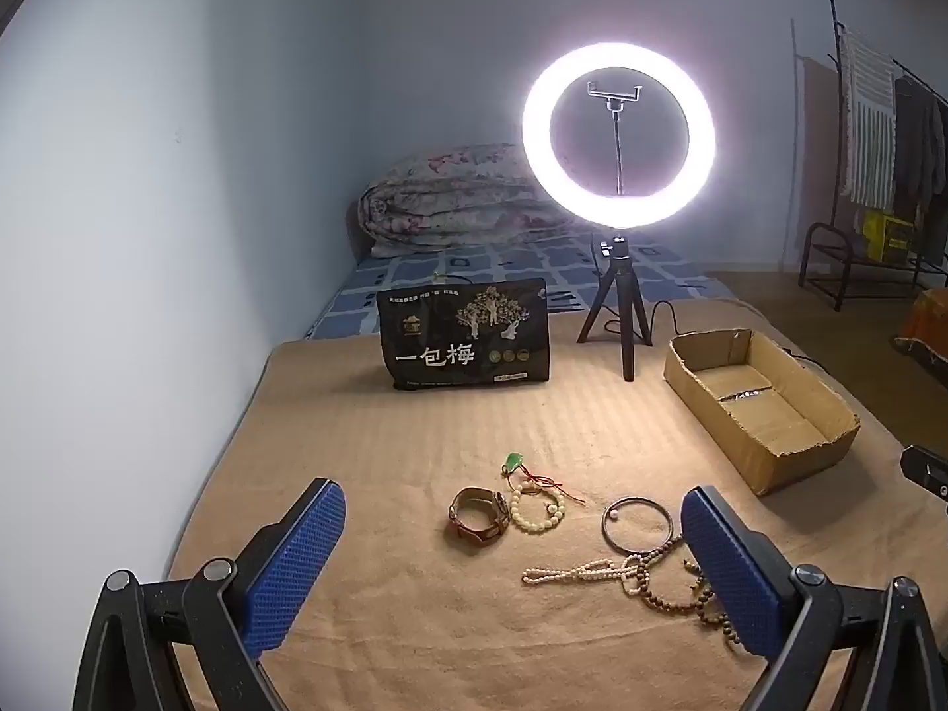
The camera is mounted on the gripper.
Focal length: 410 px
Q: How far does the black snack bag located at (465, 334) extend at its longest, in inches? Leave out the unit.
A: 9.1
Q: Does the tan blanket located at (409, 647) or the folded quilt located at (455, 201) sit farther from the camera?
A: folded quilt
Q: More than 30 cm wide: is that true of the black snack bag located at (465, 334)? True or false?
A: False
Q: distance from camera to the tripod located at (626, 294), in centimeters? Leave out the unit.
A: 56.2
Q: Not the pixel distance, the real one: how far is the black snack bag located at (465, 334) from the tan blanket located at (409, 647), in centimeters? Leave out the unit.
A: 39.7
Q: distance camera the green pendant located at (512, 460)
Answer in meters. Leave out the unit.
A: 0.447
